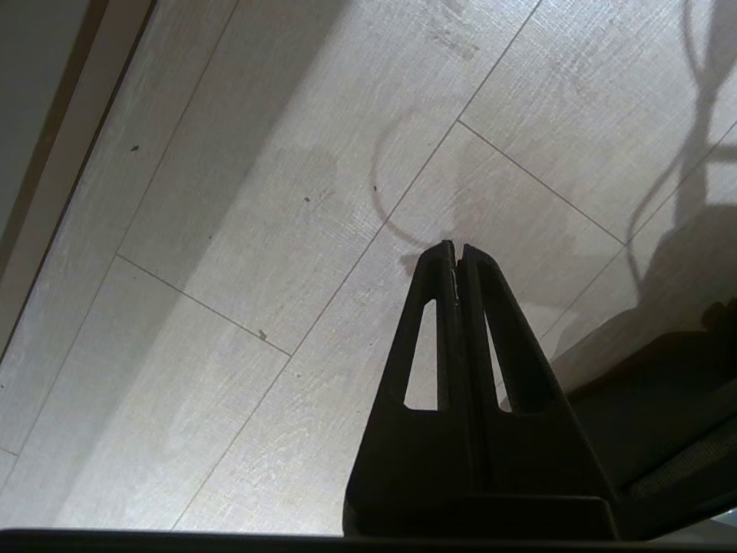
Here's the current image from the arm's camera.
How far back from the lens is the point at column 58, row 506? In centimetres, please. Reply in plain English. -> The estimated depth of the point at column 58, row 506 from the camera is 63.1 cm.
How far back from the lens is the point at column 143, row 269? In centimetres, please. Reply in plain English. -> The estimated depth of the point at column 143, row 269 from the camera is 50.7 cm.
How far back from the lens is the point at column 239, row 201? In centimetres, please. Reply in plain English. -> The estimated depth of the point at column 239, row 201 from the camera is 47.0 cm.
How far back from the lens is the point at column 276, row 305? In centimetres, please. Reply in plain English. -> The estimated depth of the point at column 276, row 305 from the camera is 50.7 cm.
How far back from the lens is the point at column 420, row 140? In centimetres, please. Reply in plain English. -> The estimated depth of the point at column 420, row 140 from the camera is 43.2 cm.
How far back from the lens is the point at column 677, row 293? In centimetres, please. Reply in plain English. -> The estimated depth of the point at column 677, row 293 from the camera is 46.1 cm.
